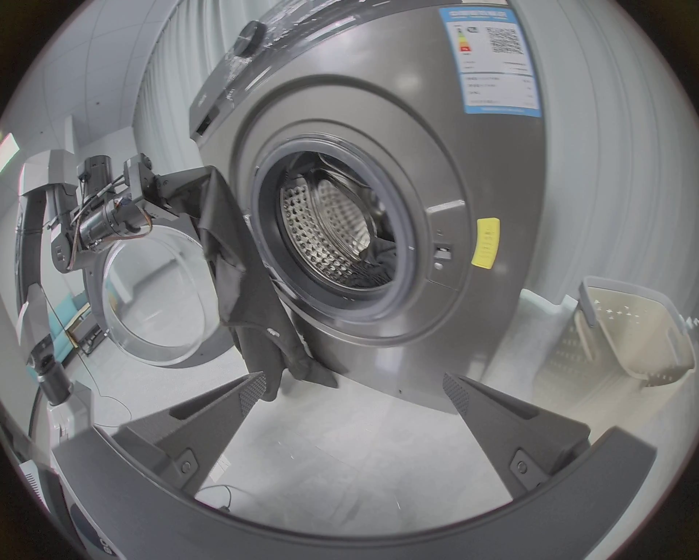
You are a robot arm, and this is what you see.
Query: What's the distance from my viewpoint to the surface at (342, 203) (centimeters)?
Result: Around 56.1 centimeters.
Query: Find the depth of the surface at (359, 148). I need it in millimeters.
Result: It's roughly 186 millimeters from the lens.
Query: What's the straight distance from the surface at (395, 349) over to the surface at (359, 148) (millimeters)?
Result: About 338 millimeters.
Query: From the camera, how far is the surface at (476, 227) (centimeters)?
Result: The surface at (476, 227) sits about 16.6 centimeters away.
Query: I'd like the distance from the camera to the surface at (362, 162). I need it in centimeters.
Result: The depth is 19.1 centimeters.
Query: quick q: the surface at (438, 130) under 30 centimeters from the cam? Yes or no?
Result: Yes.
